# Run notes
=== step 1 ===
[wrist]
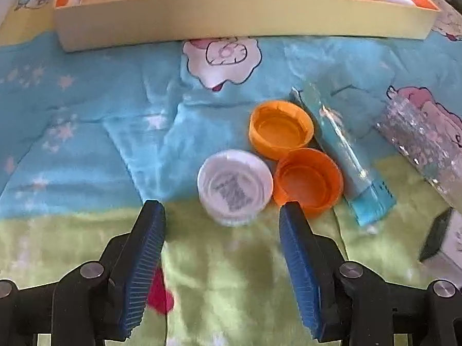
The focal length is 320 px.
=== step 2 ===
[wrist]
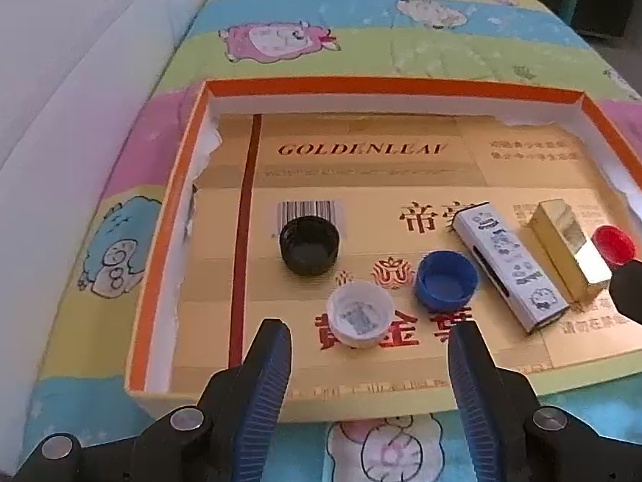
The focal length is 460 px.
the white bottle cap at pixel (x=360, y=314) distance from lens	205 mm
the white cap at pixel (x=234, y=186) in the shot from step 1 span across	31 mm
